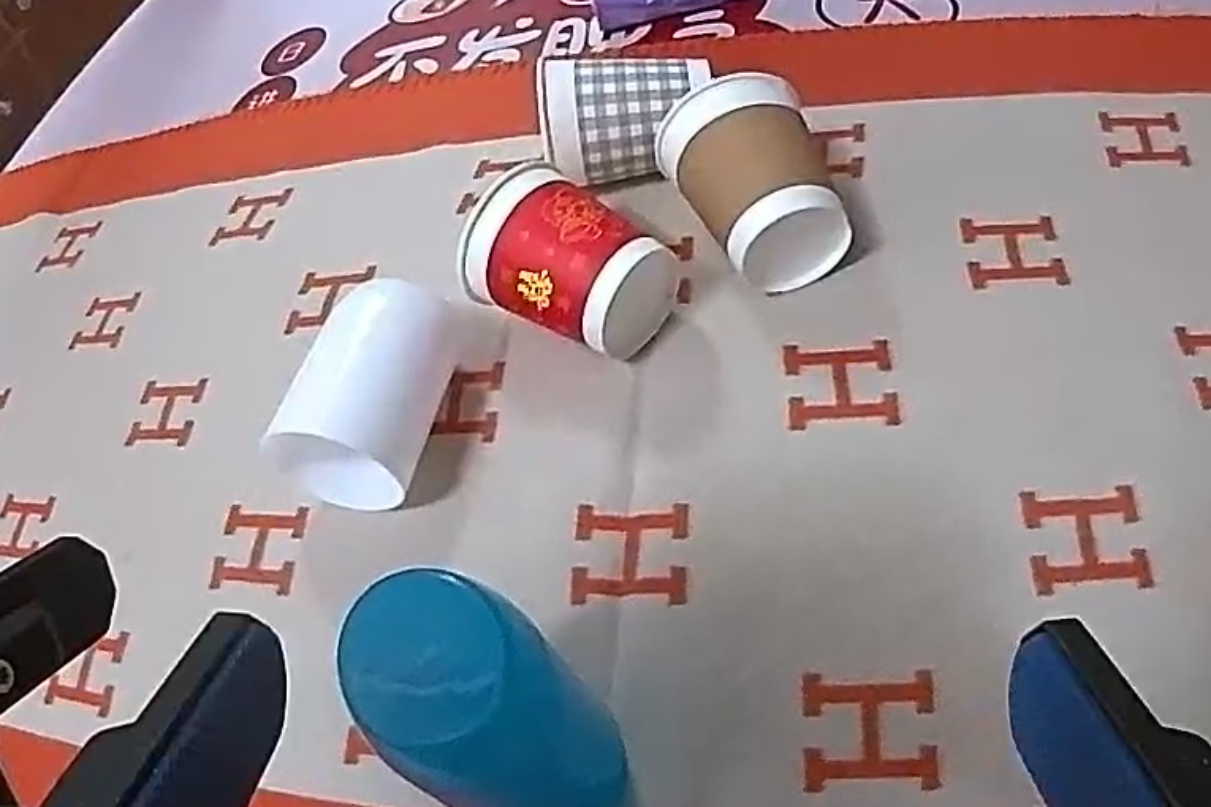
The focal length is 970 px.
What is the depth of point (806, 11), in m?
0.611
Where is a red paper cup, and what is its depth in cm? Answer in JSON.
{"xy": [546, 255], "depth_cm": 42.6}
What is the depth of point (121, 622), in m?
0.421
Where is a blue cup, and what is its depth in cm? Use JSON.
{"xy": [450, 684], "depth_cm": 26.0}
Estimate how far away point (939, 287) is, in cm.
44.4
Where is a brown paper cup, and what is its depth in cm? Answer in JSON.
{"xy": [741, 147], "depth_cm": 44.0}
